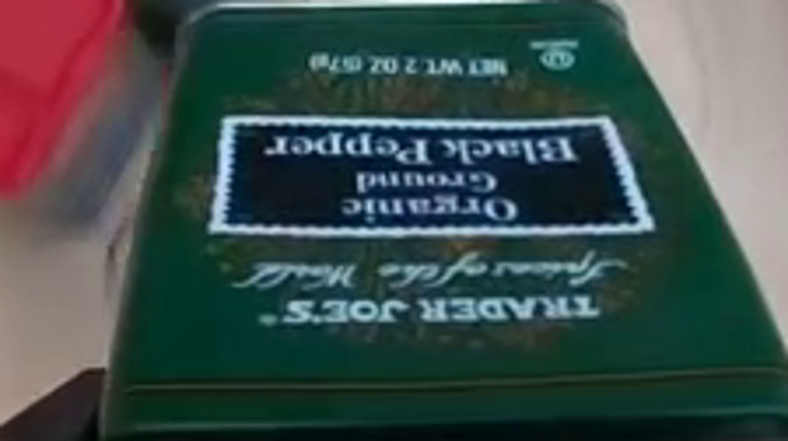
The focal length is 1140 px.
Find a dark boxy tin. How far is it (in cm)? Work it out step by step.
Location: (457, 390)
Edge pixels: (115, 365), (783, 349)
Apparent size = sqrt((783 - 115)^2 + (365 - 349)^2) = 668 px
Physical size ≈ 5.2 cm
Depth = focal length * physical size / apparent size = 1140 * 5.2 / 668 = 8.9 cm
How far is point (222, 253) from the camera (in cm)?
9.8
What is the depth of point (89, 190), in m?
0.33
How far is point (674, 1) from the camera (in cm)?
35.2
